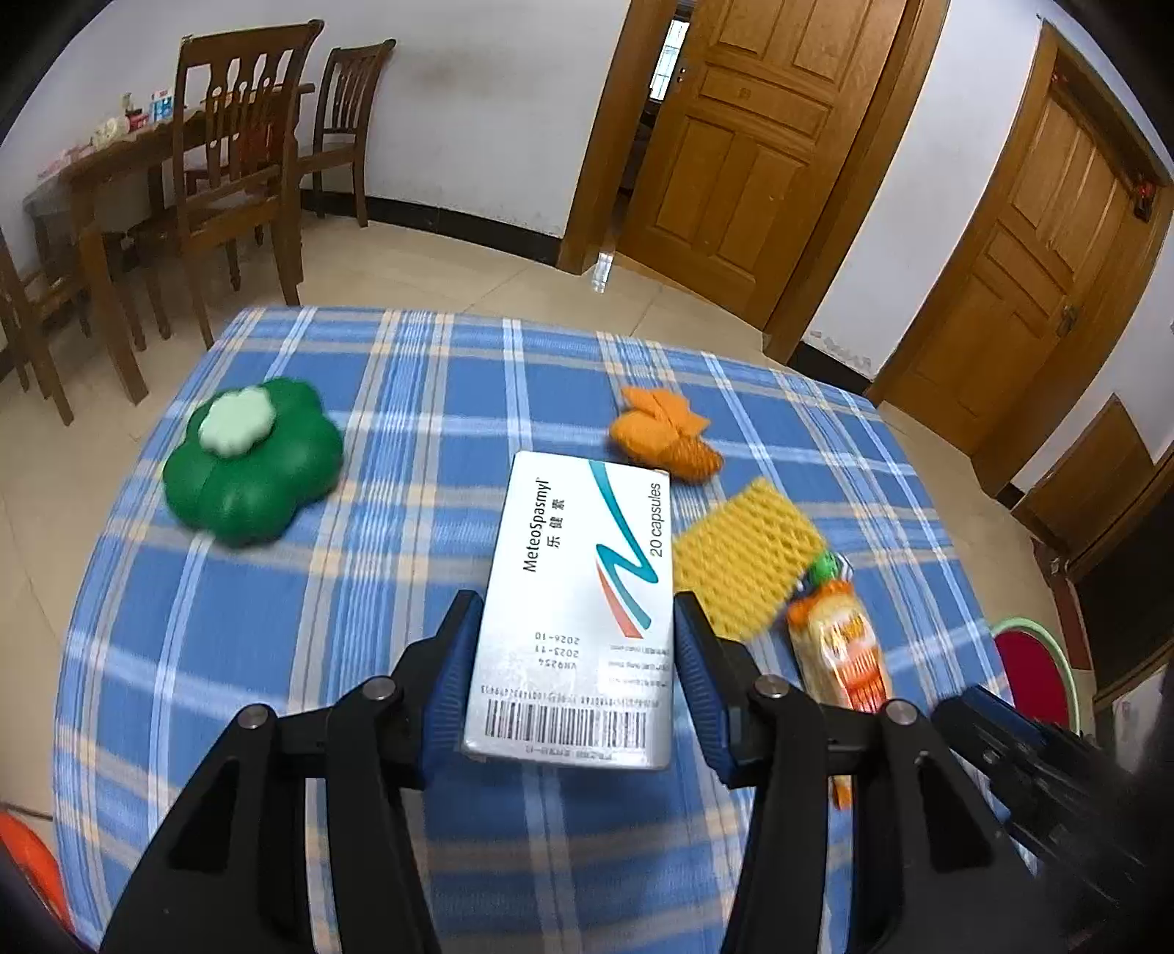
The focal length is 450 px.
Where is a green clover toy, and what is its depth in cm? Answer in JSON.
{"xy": [258, 452], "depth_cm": 15.9}
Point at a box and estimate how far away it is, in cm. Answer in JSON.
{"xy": [572, 671], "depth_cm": 10.1}
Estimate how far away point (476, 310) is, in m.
1.349
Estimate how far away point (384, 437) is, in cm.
21.4
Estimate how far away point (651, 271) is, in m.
1.875
